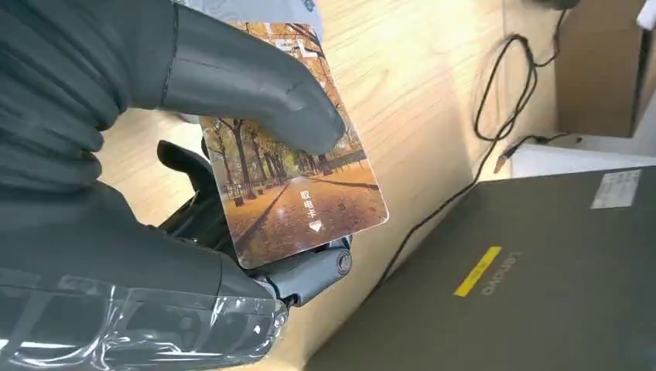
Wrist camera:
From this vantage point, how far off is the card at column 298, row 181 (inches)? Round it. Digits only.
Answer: 5
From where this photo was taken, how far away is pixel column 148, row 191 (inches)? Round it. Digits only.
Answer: 9
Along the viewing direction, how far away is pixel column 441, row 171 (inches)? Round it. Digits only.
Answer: 18
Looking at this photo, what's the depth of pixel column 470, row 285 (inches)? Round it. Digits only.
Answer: 13
